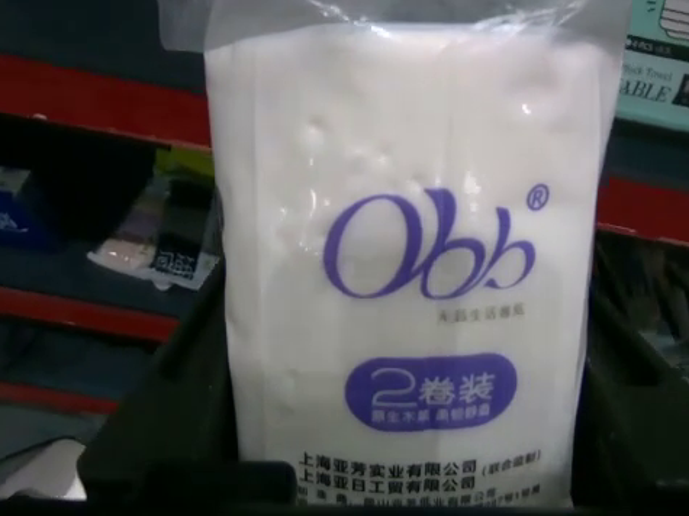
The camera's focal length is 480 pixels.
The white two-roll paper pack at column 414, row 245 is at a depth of 0.071 m.
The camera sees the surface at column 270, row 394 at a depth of 0.079 m.
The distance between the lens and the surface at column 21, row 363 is 1.030 m.
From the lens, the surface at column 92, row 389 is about 1.025 m away.
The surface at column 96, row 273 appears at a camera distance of 0.719 m.
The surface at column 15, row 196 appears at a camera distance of 0.608 m.
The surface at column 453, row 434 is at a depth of 0.078 m.
